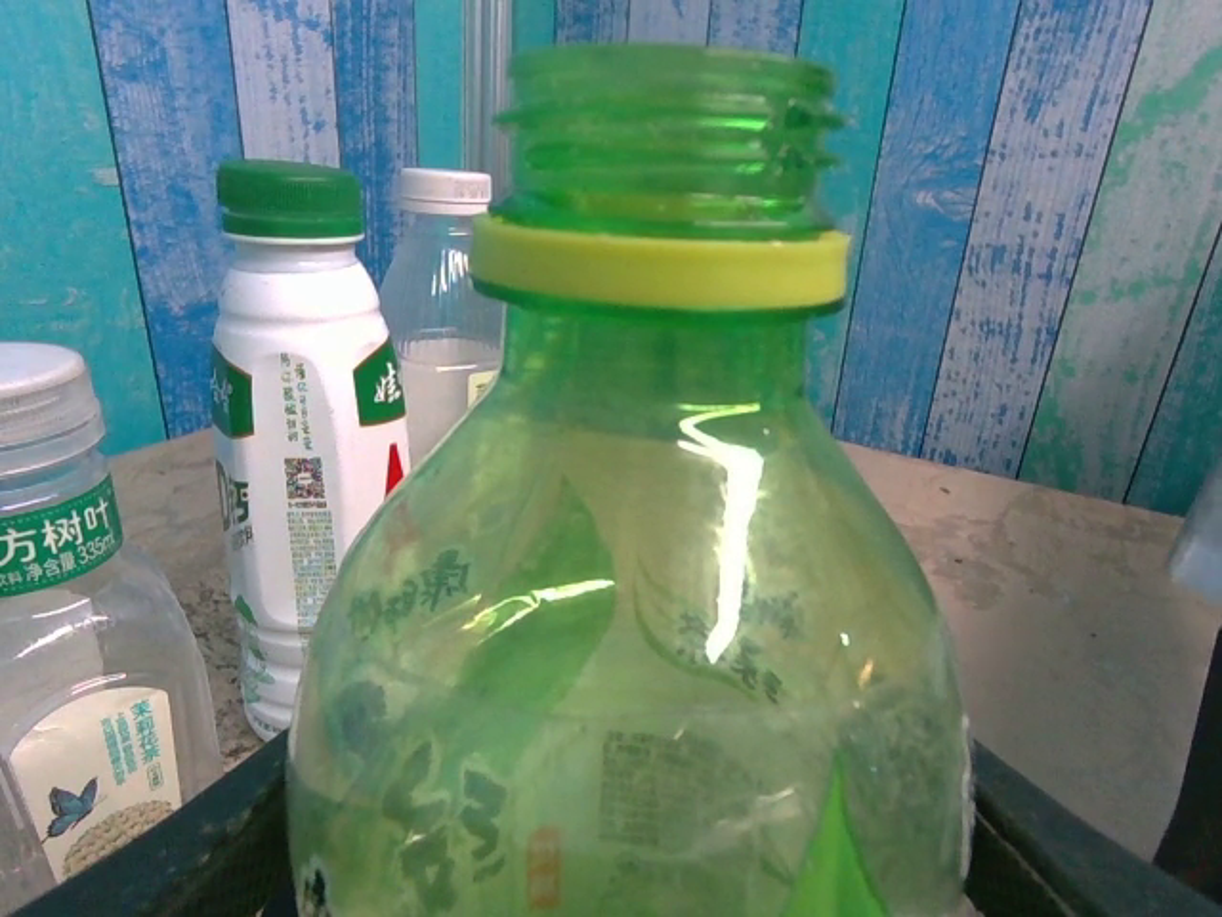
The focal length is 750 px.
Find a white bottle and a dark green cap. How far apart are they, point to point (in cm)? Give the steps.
White bottle: at (308, 392), depth ~ 22.2 cm
Dark green cap: at (270, 199), depth ~ 20.9 cm
Offset across the image ~ 5.4 cm
Depth offset = 22.2 - 20.9 = 1.3 cm
Straight-line distance = sqrt(offset across the image**2 + depth offset**2) = sqrt(5.4**2 + 1.3**2) = 5.6 cm
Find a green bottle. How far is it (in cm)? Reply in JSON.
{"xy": [631, 669], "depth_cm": 5.0}
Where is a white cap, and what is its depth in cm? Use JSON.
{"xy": [52, 425], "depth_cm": 15.7}
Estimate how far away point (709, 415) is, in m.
0.06
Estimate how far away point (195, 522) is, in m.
0.43
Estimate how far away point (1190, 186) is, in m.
0.52
